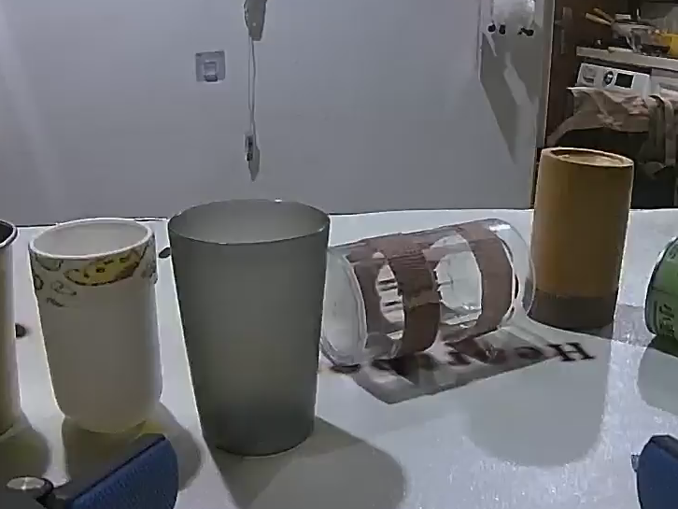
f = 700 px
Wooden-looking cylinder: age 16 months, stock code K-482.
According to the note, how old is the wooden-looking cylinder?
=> 16 months
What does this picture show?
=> A white table holds a row of cups and containers, including a clear one lying on its side, with a pale wall behind and a gripper's blue tips at the bottom edge.
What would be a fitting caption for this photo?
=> Assorted cups on a white table
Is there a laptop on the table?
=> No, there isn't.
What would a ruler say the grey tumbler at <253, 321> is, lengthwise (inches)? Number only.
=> 5
